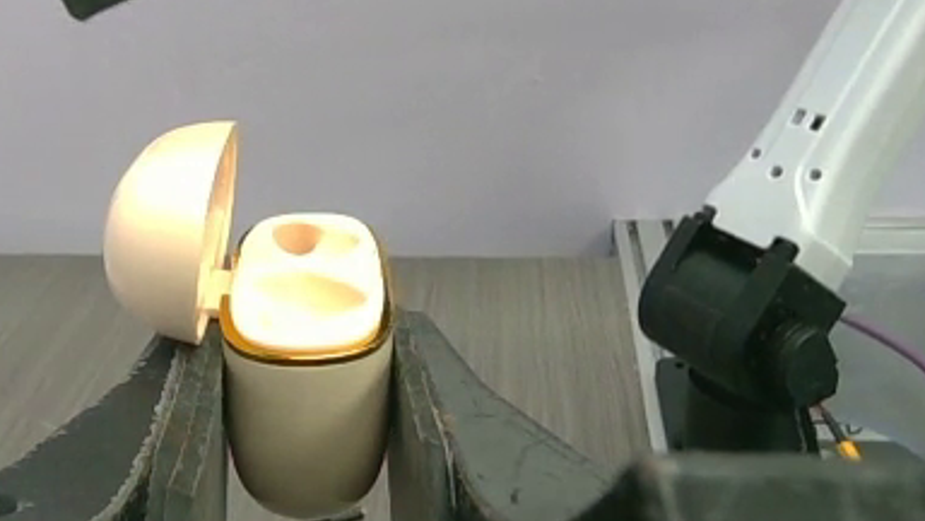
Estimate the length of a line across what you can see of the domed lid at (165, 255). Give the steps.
True size: about 2.7 cm
Opposite edges: (160, 334), (175, 129)
Size in pixels = sqrt((175 - 160)^2 + (334 - 129)^2) = 206 px
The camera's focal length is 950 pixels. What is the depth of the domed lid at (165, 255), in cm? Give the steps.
Depth = focal length * true size / size in pixels = 950 * 2.7 / 206 = 12.5 cm
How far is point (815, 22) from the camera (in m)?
0.711
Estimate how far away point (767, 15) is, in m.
0.718
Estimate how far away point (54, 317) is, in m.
0.809
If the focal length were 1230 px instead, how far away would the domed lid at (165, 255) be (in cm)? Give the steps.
Depth = focal length * true size / size in pixels = 1230 * 2.7 / 206 = 16.1 cm
